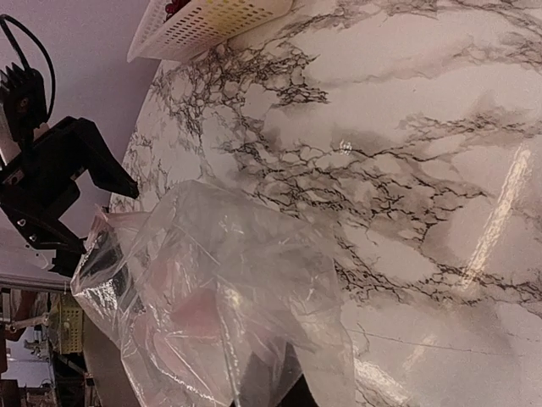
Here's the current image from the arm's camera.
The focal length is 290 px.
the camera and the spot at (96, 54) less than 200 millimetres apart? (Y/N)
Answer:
N
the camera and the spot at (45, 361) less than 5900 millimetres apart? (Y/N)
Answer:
Y
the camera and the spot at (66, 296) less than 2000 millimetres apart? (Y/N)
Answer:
Y
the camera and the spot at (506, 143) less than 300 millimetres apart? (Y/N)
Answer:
Y
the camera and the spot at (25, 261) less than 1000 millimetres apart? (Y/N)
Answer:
Y
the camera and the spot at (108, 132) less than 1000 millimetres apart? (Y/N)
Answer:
Y
